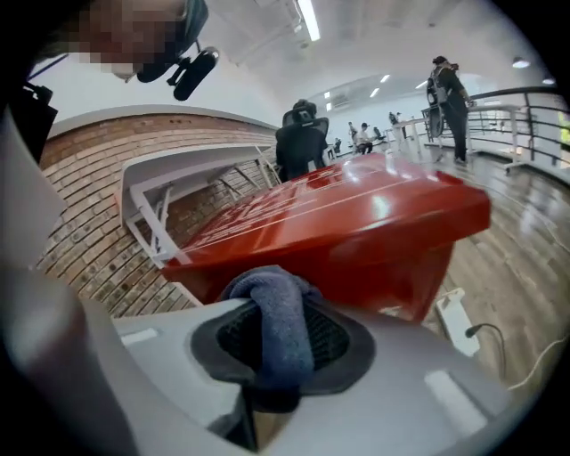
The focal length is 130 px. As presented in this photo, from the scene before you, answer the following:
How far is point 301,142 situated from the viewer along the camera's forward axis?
1053 millimetres

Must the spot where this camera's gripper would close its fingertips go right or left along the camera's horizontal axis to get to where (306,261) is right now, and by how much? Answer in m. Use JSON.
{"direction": "right", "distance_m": 0.021}

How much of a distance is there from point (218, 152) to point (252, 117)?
174.9 cm

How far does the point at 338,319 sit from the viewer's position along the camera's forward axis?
6.3 centimetres

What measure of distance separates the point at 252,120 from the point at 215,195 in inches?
56.04

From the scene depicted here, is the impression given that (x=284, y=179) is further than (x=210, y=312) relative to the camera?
Yes

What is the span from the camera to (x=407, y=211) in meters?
0.064

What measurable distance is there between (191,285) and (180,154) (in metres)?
0.352

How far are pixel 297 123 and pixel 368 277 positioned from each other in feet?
3.989

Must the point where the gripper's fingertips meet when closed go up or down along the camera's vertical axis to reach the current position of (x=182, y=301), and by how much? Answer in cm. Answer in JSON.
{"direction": "down", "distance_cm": 40.3}

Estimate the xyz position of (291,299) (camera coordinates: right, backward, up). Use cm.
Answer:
(0.4, -8.2, -4.8)

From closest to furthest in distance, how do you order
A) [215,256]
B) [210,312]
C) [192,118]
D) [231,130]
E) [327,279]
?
[210,312] → [327,279] → [215,256] → [192,118] → [231,130]

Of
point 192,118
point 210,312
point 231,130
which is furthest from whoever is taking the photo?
point 231,130

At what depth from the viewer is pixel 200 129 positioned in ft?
3.212

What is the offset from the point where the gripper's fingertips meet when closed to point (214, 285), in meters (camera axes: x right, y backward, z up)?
(-0.067, -0.017, -0.007)

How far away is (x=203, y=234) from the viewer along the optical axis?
0.182 metres

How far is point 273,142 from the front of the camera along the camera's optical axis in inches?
92.30

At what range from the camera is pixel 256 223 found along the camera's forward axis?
0.427 ft

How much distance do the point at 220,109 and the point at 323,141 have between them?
1135mm

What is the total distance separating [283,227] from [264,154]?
2.128 m

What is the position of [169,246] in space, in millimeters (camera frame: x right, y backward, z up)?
(-334, -314, -54)

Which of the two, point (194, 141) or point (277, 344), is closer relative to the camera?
point (277, 344)

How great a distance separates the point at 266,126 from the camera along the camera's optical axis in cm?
208.3

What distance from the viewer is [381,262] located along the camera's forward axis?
76 millimetres

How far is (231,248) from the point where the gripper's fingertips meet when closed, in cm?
5.4

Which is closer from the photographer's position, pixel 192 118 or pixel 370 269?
pixel 370 269

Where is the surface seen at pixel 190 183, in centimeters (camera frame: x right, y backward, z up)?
(-54.3, -64.9, 24.8)
